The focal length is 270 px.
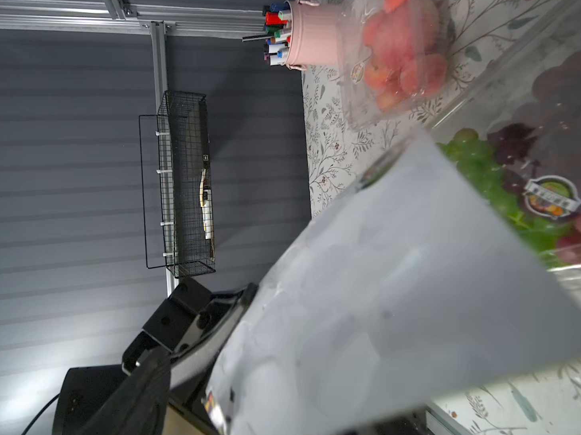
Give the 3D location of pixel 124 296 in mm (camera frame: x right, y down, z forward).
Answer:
(-418, 186, 623)

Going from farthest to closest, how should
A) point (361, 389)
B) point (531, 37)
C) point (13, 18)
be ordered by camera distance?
point (13, 18), point (531, 37), point (361, 389)

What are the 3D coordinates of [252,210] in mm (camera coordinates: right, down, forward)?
(-112, -20, 739)

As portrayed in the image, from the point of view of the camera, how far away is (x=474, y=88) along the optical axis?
293mm

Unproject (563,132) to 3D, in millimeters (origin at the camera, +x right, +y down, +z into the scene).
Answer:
(160, -47, 183)

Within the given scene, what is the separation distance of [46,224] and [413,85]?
781 mm

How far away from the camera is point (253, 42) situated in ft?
2.445

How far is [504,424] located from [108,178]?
788 millimetres

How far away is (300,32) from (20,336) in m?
0.860

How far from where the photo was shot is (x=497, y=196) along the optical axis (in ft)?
0.809

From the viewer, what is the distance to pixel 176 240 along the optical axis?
65.0 cm

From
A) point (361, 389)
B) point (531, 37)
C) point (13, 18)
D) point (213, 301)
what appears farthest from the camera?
point (13, 18)

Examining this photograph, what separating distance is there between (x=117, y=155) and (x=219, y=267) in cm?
37.5

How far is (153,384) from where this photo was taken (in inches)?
3.37

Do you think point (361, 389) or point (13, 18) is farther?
point (13, 18)

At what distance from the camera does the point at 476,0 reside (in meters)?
0.286

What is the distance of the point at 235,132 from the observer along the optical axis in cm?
72.7

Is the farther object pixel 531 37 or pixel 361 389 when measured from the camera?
pixel 531 37

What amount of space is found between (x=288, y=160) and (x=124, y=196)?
1.470 feet

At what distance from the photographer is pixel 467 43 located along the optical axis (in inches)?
11.77

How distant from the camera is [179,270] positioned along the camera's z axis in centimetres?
64.3

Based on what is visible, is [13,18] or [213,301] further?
[13,18]

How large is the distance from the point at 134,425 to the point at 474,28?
389mm
